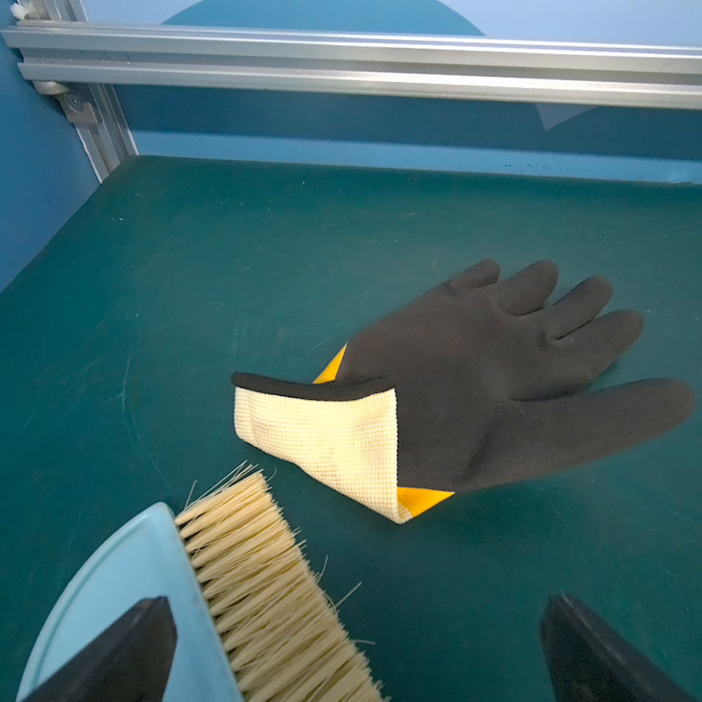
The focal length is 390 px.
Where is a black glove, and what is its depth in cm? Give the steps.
Location: (448, 408)
Endpoints: (425, 294), (489, 486)
Size in pixels = √((489 - 425)² + (486 - 294)²) = 202 px
Real size ≈ 10.0 cm
Distance from the camera = focal length · real size / size in pixels = 390 · 10.0 / 202 = 19.3 cm
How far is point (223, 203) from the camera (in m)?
0.308
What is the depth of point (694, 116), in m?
0.322
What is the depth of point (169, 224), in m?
0.293
